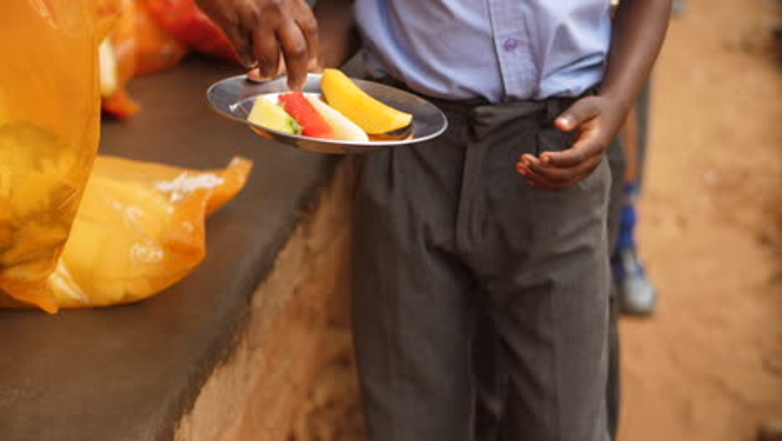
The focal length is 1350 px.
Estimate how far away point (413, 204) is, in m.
1.40
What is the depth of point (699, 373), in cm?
231.6
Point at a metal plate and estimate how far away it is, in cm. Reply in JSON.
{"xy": [248, 91], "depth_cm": 133.1}
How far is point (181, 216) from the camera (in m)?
1.50
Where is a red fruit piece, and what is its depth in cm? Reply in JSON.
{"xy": [306, 116], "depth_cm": 127.5}
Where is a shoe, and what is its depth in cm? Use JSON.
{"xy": [634, 284], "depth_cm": 249.3}
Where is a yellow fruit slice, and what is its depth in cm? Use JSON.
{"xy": [361, 104], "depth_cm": 130.2}
